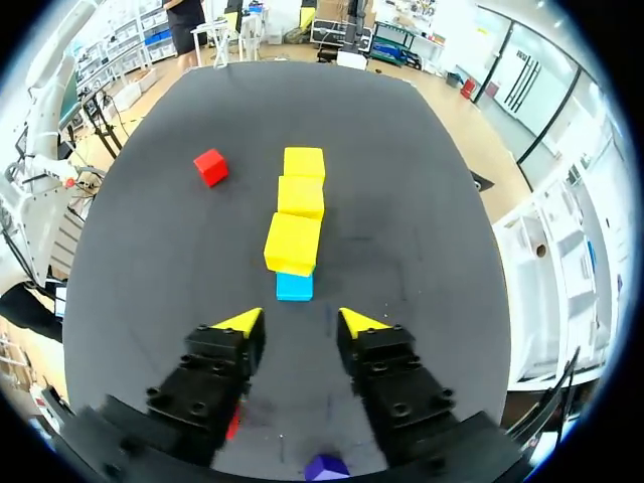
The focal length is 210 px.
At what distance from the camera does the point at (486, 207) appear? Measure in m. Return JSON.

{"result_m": 1.315}

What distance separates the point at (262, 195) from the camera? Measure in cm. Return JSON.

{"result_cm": 23.8}

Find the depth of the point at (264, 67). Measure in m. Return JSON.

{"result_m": 0.408}

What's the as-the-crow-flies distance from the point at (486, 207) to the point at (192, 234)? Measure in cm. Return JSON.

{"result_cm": 196.4}

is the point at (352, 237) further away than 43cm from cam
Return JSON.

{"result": false}

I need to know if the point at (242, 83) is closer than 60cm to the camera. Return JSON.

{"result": true}

